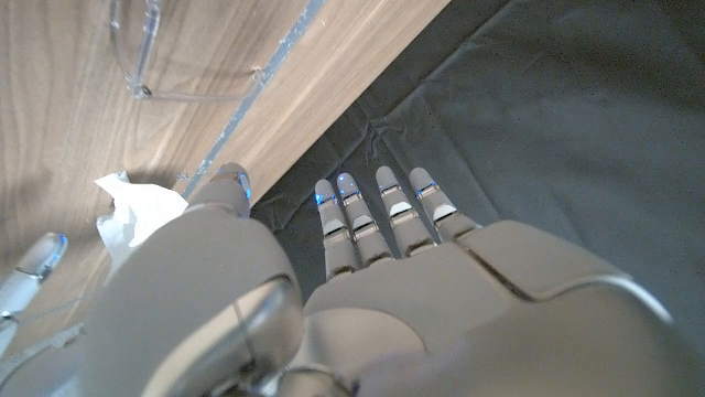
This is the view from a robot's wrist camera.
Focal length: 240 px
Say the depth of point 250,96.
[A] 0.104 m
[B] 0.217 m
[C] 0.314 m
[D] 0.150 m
C
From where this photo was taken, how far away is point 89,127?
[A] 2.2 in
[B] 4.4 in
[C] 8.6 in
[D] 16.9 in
C
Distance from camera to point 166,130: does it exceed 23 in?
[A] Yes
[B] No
B
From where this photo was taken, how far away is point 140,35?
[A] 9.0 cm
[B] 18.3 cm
B
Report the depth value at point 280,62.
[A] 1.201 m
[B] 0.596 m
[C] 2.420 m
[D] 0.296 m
D
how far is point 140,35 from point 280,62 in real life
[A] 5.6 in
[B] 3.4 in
A
